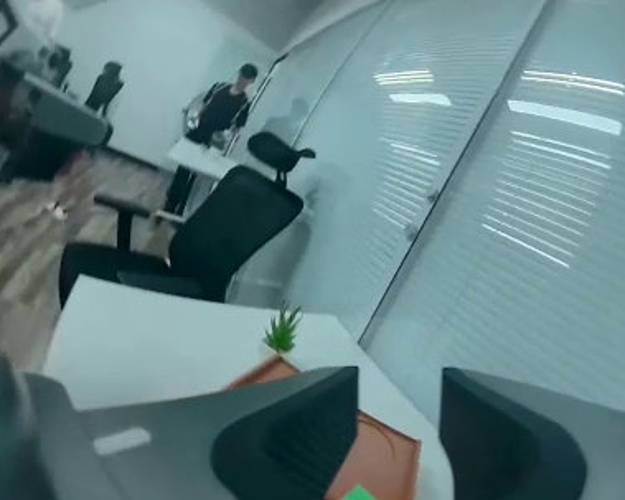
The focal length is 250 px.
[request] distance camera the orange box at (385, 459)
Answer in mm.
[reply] 265 millimeters
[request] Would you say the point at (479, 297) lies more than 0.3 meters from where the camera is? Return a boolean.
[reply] true
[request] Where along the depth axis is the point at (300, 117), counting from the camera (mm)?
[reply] 1456 millimeters
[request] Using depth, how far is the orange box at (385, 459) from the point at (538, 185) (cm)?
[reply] 52.2 centimeters
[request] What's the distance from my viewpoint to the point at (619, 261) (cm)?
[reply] 18.4 centimeters
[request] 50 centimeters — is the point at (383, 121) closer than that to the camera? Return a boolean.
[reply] false
